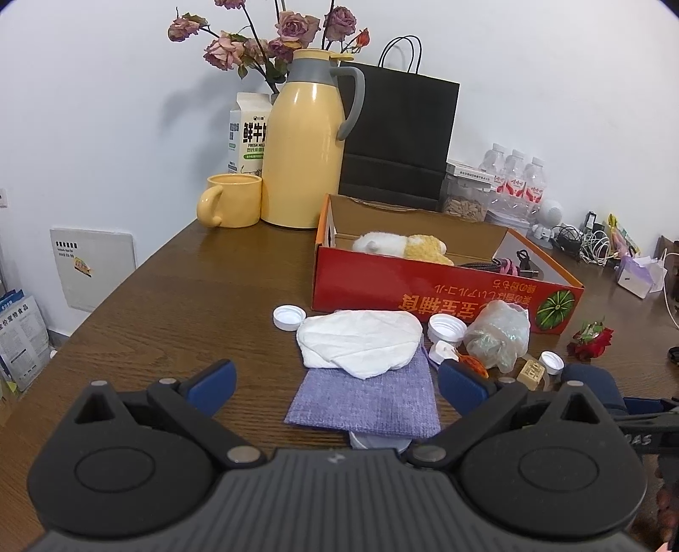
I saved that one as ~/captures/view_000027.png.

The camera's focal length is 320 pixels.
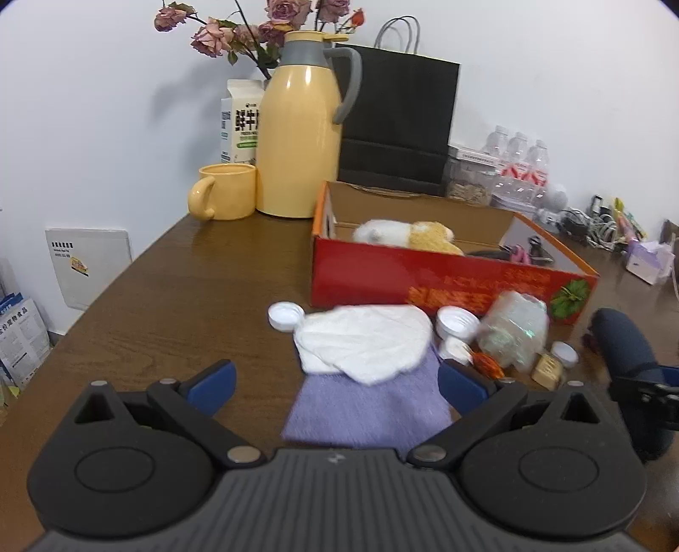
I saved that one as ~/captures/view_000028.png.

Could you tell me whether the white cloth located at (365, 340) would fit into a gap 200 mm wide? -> yes
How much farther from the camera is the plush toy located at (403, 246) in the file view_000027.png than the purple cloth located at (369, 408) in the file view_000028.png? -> 197 mm
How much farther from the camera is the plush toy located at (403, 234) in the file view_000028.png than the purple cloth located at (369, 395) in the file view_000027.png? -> 143 mm
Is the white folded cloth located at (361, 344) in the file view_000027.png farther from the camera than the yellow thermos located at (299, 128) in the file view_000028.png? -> no
